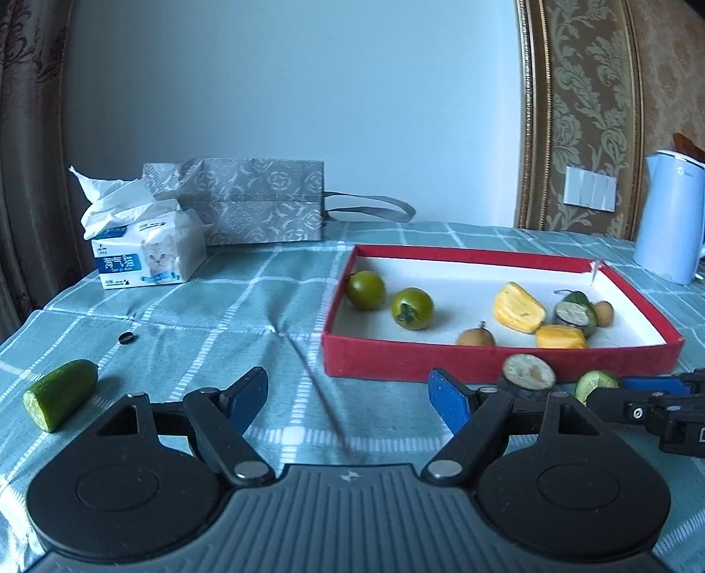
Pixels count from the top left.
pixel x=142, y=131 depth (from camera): 66 centimeters
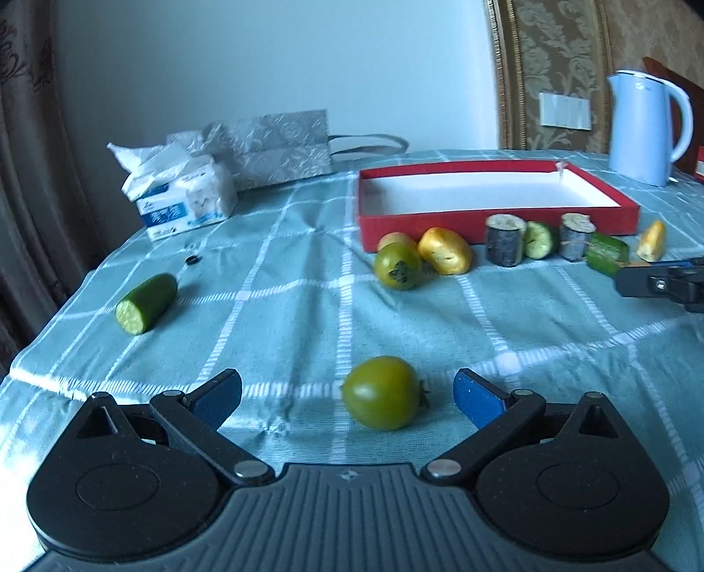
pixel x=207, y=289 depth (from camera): 28 centimeters
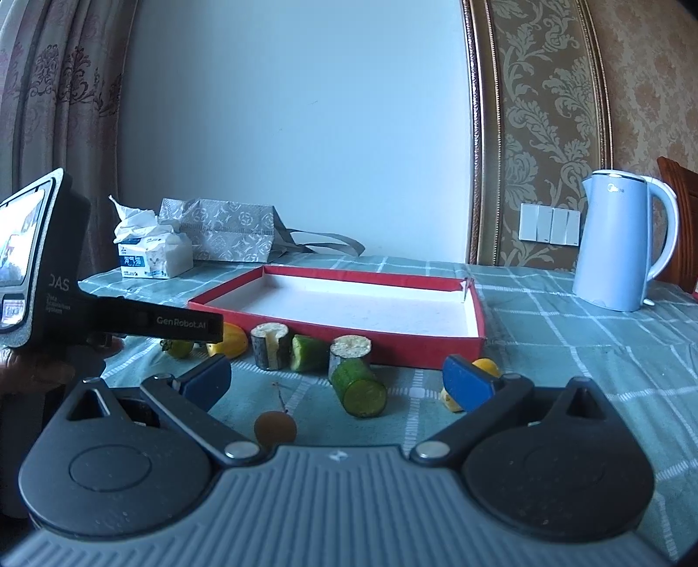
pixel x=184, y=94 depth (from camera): 90 centimeters
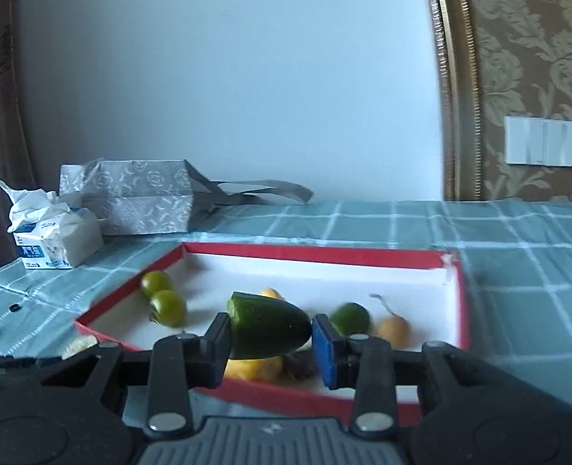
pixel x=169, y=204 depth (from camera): 54 centimeters
